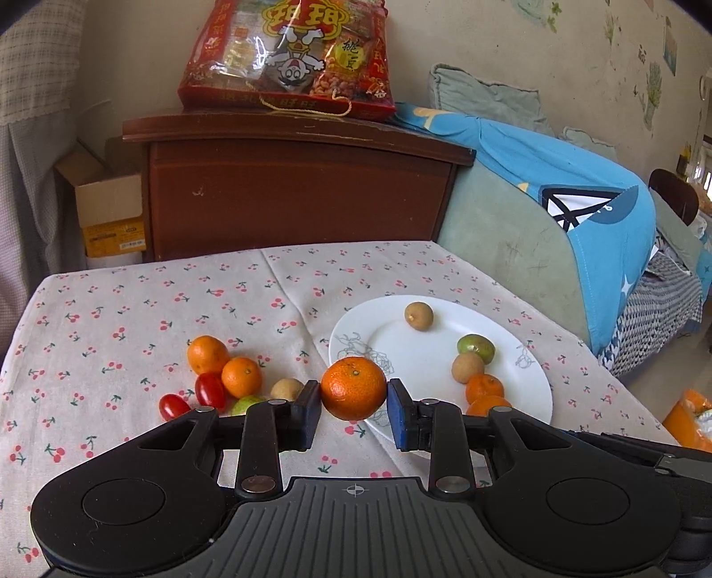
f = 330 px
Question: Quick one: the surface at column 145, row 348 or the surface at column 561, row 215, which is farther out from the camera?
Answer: surface at column 561, row 215

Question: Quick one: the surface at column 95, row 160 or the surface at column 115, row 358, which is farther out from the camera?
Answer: surface at column 95, row 160

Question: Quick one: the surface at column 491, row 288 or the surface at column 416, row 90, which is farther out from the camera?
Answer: surface at column 416, row 90

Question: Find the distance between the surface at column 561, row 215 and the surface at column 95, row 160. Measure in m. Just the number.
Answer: 0.870

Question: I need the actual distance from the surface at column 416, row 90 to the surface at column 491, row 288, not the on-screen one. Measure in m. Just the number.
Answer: 0.616

